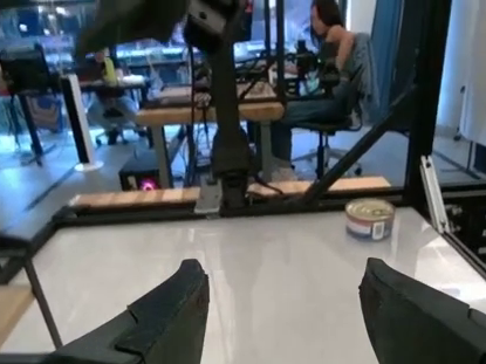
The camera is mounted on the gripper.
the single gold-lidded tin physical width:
8 cm
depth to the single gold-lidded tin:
64 cm
